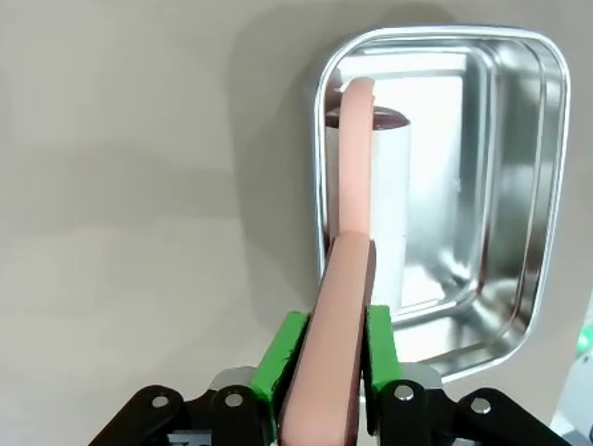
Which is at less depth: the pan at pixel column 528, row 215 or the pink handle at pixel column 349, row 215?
The pink handle

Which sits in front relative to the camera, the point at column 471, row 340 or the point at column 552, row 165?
The point at column 552, row 165

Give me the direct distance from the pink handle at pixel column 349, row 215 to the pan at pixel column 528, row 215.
11.7 cm

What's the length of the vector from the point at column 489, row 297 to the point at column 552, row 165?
9.9 cm

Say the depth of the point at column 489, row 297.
28.1 cm

